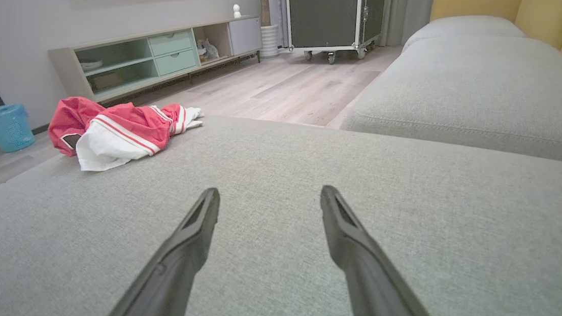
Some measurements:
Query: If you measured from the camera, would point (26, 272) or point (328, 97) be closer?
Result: point (26, 272)
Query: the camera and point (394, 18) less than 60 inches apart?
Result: no
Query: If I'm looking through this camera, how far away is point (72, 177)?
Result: 13.4 inches
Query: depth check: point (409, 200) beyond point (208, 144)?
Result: no
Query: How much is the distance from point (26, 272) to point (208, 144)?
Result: 9.9 inches
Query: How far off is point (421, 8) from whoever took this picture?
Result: 118.6 inches
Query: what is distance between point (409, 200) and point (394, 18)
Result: 143.3 inches
